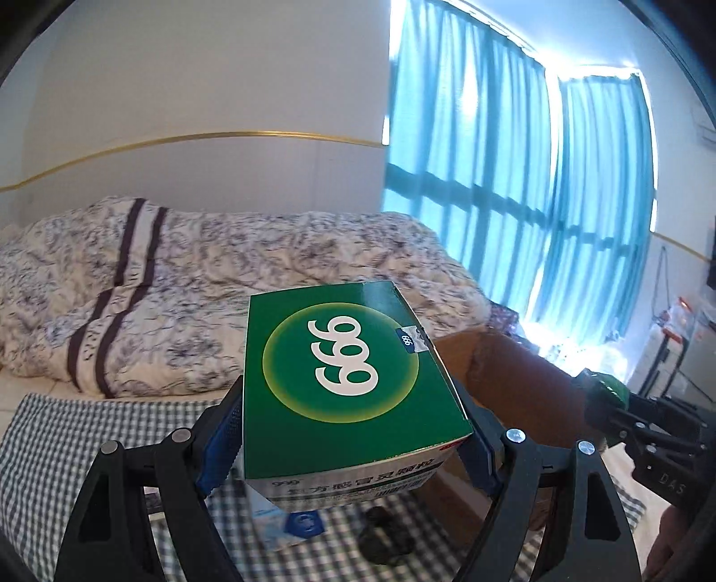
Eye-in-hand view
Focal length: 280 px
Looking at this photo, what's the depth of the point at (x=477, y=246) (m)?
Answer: The point at (x=477, y=246) sits about 1.643 m away.
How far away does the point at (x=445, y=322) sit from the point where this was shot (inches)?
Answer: Depth: 22.4 in.
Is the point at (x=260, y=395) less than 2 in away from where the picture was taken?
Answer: Nope.
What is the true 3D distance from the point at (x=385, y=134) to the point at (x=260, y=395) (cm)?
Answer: The distance is about 135.4 cm.
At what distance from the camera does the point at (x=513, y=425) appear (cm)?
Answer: It's roughly 36.7 cm from the lens.
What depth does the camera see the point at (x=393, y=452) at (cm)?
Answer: About 7.1 cm from the camera.
